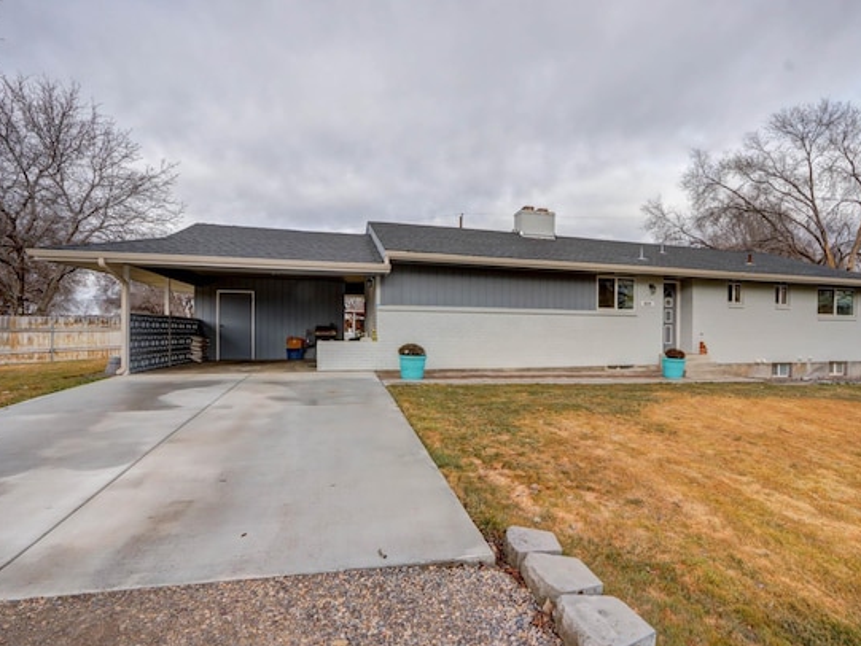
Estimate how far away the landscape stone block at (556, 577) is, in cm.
207.2
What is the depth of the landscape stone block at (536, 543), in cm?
239.6
